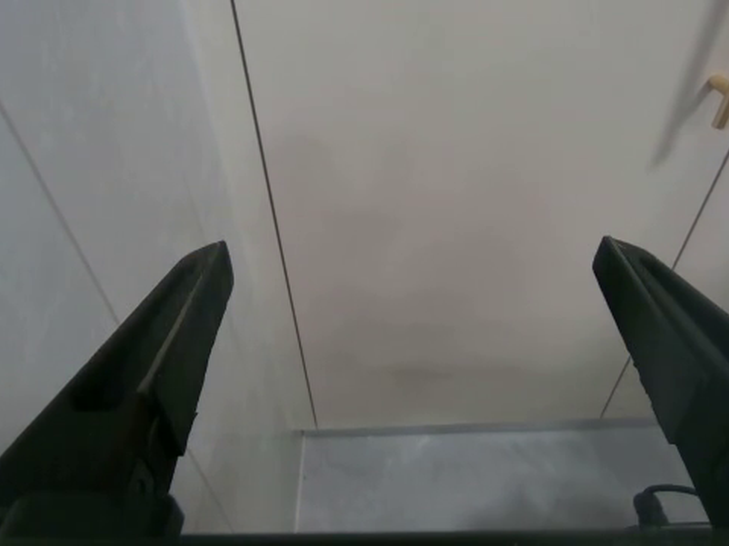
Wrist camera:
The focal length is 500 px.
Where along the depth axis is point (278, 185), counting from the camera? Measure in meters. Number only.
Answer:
0.434
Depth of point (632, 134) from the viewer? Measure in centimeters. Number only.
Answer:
40.0
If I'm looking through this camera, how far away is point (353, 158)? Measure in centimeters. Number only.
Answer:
41.6
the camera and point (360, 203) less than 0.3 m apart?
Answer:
No
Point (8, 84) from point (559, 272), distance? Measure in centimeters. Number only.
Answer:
46.4
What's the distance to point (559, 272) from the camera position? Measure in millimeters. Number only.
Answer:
502
